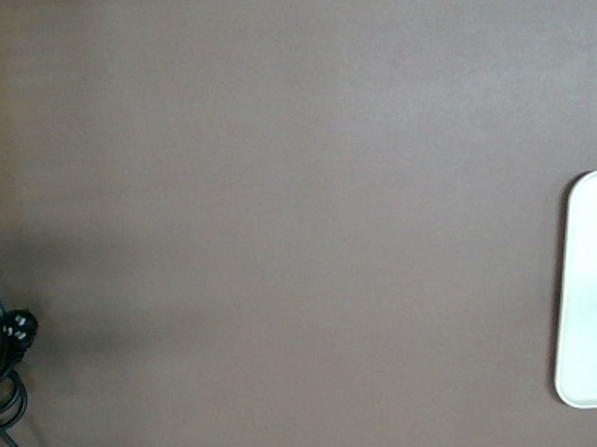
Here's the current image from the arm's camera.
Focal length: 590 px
please estimate depth for pixel <144, 356>
(in cm) Number only. 62.0
From where this photo was taken, how far away is pixel <501, 228> (cm)? Number only. 60.8
What's the camera depth reading for pixel <587, 307> (cm)? Number only. 62.1
Estimate how far from the lens pixel <28, 66> is. (in cm) Number only. 57.7
I want to know how far pixel <86, 286> is from the camera. (in cm) Number only. 60.7
